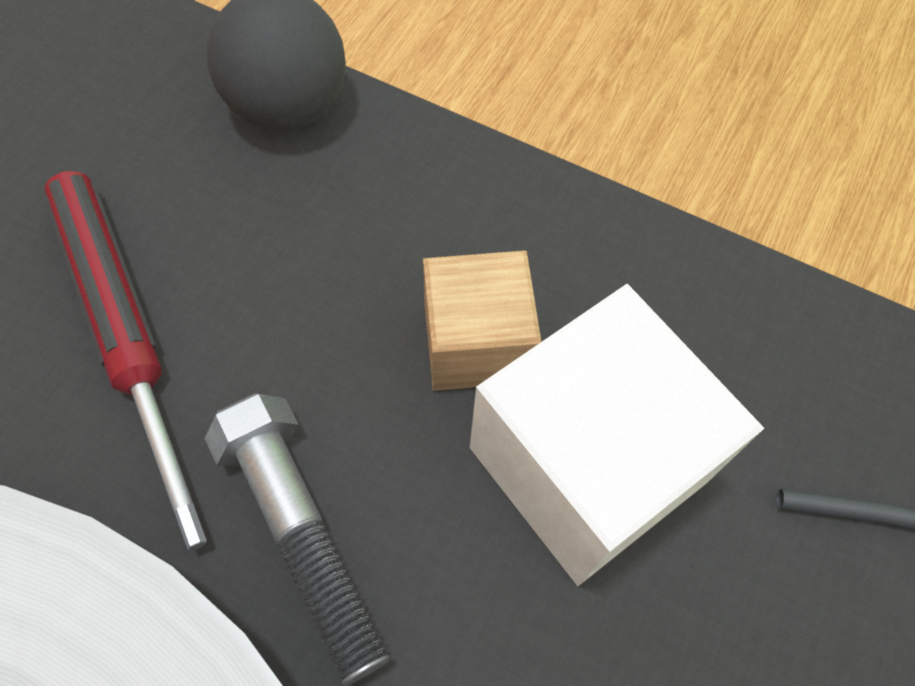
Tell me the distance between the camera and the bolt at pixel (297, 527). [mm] 187
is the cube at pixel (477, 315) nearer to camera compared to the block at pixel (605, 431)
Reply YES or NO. NO
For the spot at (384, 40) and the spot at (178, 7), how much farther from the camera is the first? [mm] 1012
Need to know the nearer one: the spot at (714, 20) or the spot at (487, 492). spot at (487, 492)
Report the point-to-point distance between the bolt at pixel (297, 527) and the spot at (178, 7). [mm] 189
